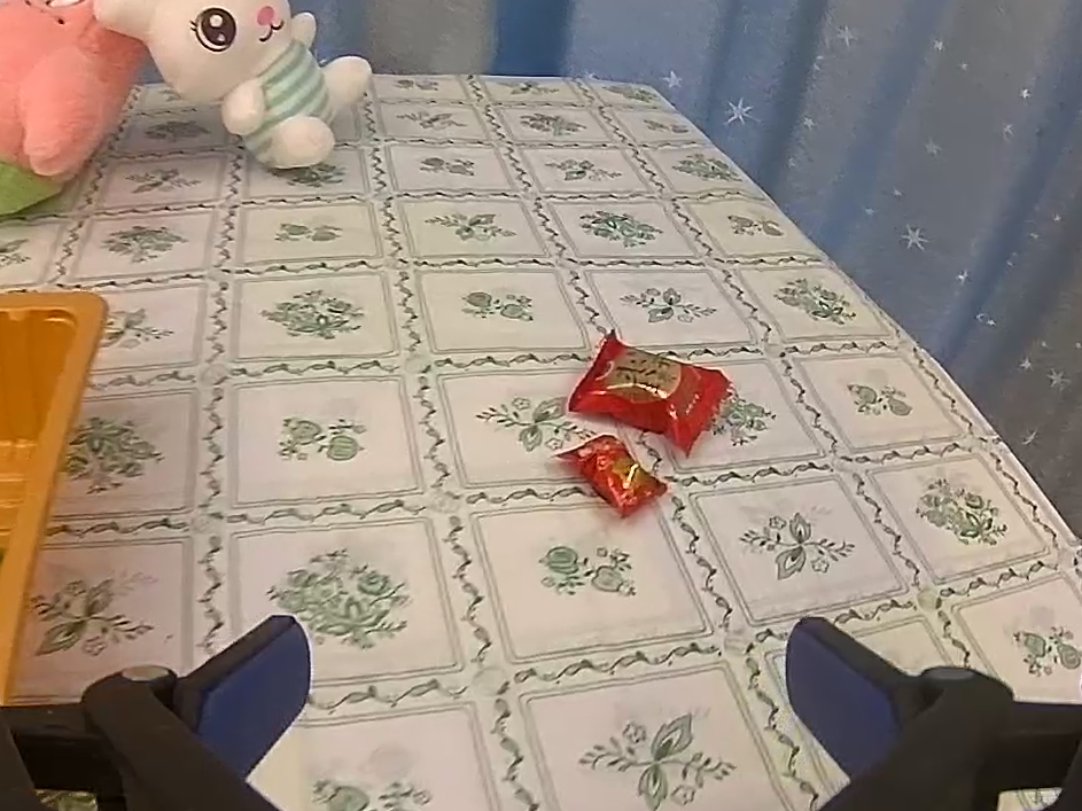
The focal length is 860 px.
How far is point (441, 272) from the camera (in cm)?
48.3
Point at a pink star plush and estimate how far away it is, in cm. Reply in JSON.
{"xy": [34, 63], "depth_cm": 41.3}
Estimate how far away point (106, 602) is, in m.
0.295
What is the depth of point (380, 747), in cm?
27.4
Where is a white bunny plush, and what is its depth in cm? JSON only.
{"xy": [241, 52], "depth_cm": 48.8}
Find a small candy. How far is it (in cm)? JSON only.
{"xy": [614, 473], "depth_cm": 36.7}
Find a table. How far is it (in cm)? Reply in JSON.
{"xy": [459, 270], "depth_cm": 48.5}
